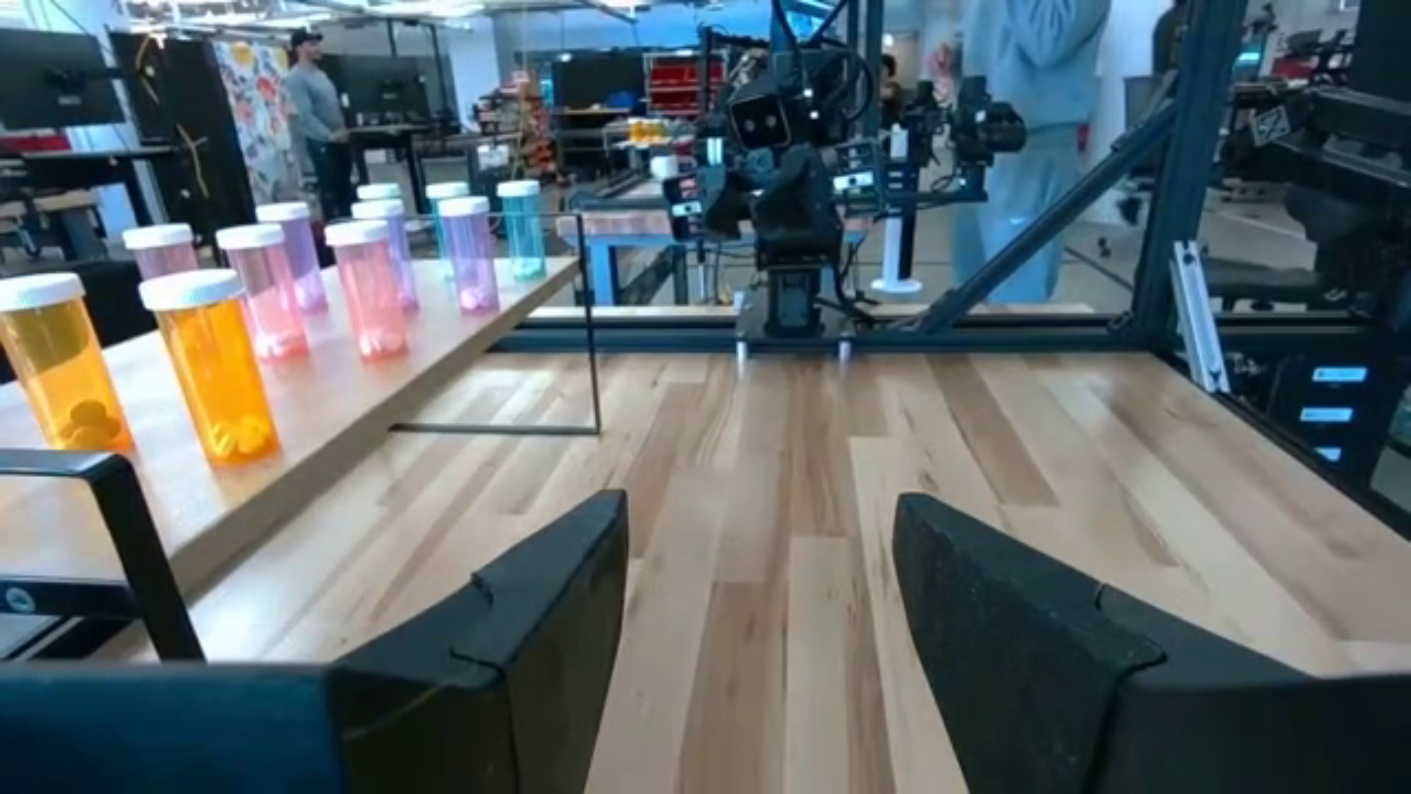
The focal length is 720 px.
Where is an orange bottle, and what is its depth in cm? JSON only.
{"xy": [192, 298], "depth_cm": 22.3}
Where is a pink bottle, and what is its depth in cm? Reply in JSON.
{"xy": [252, 243], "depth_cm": 33.1}
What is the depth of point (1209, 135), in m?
0.64
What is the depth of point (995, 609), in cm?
7.7
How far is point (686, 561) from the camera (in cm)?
43.4
